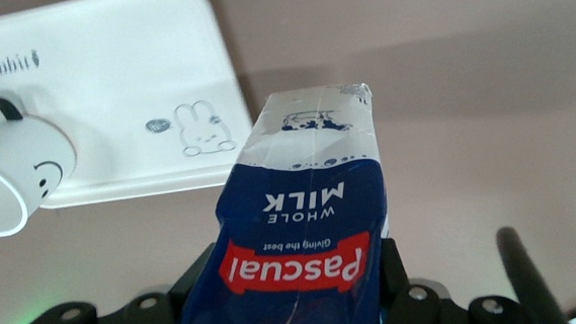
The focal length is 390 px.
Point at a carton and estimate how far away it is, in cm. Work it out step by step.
Location: (304, 213)
Endpoints: (217, 218), (386, 218)
Size in pixels = 386 − 217 = 169 px
True size ≈ 6.8 cm
Distance = focal length × true size ÷ size in pixels = 390 × 6.8 ÷ 169 = 15.7 cm
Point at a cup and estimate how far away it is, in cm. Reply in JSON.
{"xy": [30, 171], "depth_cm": 36.2}
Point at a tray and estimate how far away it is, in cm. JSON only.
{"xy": [133, 70], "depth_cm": 37.9}
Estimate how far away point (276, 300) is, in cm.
12.2
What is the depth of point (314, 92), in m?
0.283
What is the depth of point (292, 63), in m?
0.374
